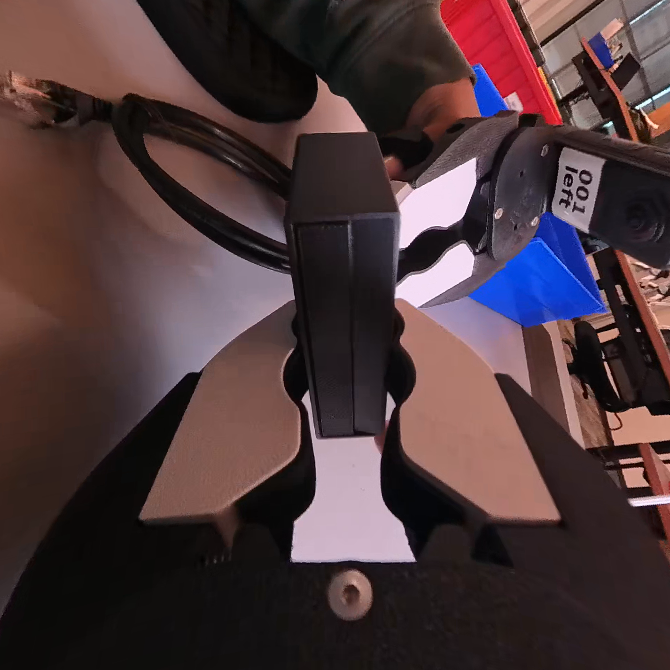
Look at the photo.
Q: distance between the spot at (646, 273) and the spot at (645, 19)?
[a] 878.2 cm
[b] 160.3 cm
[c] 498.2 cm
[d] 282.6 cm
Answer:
[c] 498.2 cm
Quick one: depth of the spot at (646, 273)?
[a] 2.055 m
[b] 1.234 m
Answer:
[a] 2.055 m
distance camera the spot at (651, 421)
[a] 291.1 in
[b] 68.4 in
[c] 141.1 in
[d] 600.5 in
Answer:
[c] 141.1 in
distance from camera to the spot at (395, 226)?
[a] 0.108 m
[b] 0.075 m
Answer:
[b] 0.075 m
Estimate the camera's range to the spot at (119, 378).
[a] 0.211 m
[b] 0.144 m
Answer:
[b] 0.144 m
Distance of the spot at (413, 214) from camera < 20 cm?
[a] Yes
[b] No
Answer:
[a] Yes
